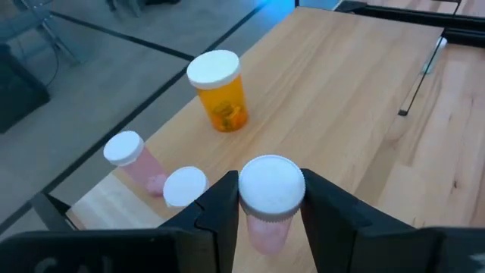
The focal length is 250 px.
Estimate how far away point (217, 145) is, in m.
0.239
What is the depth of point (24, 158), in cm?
181.3
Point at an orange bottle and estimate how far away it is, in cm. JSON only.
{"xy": [214, 68], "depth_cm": 20.6}
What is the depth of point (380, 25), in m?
0.314
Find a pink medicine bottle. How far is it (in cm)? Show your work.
Pixel: (271, 179)
Edge pixels: (242, 208), (302, 200)
Size in the image = √((302 - 242)² + (208 - 200)²) = 61 px
Actual size ≈ 2.2 cm
Depth = focal length × actual size / size in the image = 250 × 2.2 / 61 = 9.0 cm
